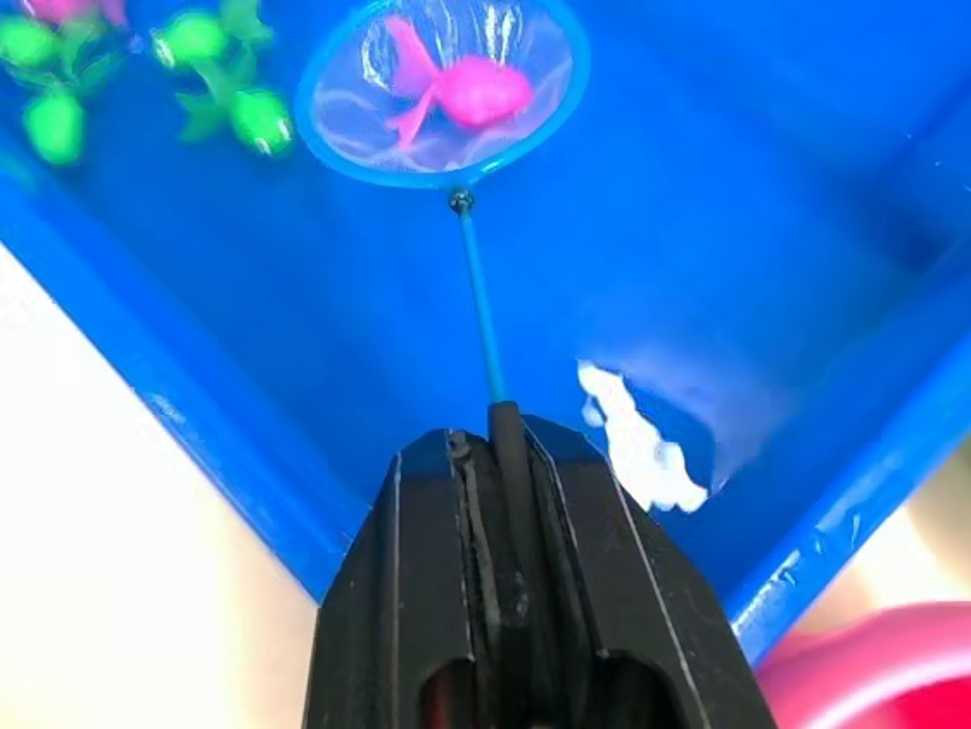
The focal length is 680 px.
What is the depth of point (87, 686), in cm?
21.3
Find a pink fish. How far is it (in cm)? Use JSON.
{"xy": [479, 90], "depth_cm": 16.8}
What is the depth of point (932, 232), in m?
0.195
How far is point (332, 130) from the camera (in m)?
0.169
